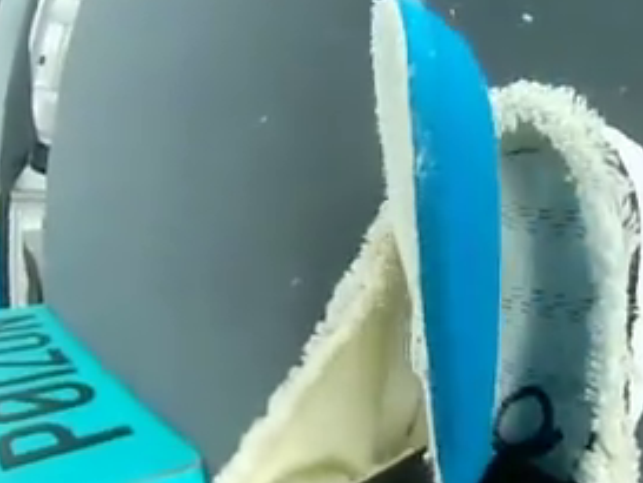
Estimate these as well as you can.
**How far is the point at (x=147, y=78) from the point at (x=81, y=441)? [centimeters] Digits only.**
24.8

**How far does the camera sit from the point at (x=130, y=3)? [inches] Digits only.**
15.0

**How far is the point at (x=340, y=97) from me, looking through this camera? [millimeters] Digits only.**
202

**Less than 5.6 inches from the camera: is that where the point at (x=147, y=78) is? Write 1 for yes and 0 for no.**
0

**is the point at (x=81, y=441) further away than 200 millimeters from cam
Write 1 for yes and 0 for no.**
1

